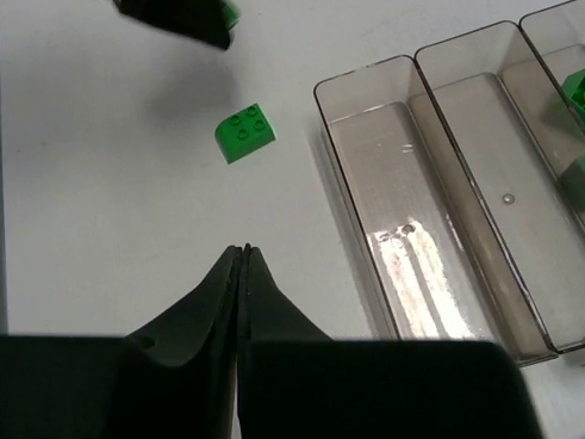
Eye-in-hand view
<question>I'm about to grab the small green studded plastic brick at (246, 130). How wide is it? Tell me briefly.</question>
<answer>Somewhere near 47 mm.</answer>
<question>At what distance from the camera does the small green studded plastic brick at (246, 130) appear? Answer in a sentence.</question>
<answer>It's 398 mm away.</answer>
